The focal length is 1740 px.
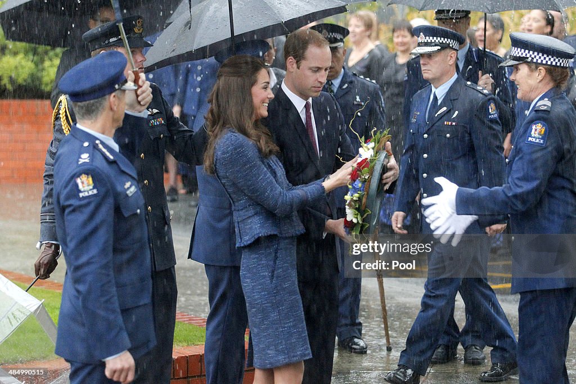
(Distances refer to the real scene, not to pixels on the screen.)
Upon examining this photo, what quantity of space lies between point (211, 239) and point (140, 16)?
1.37 meters

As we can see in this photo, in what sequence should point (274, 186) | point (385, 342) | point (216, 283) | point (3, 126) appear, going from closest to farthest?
1. point (274, 186)
2. point (216, 283)
3. point (385, 342)
4. point (3, 126)

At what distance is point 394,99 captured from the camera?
18.2m

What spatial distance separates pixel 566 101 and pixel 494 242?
7.76 meters

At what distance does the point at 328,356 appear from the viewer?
973cm

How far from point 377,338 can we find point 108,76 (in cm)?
700

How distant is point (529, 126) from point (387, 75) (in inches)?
388

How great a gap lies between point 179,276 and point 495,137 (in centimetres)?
737

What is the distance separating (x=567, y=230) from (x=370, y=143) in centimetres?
116

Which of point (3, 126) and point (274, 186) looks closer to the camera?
point (274, 186)

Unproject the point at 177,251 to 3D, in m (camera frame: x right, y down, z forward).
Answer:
(-1.26, 0.68, 19.94)

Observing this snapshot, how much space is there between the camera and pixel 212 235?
9.84m

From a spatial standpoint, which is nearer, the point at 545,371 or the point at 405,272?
the point at 545,371

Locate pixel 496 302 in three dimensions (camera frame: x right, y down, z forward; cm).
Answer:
(142, 75, 1180)

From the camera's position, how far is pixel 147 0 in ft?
32.4

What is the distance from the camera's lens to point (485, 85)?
1377 centimetres

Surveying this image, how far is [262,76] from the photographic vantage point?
8594 millimetres

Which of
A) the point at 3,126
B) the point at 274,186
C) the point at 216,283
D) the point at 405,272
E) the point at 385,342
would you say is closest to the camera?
the point at 274,186

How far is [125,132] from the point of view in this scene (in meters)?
8.39

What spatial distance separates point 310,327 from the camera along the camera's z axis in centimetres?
965

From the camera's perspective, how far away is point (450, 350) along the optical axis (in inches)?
483

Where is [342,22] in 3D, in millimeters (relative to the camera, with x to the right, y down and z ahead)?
(1112, -3480, 35687)

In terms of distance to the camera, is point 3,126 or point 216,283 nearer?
point 216,283
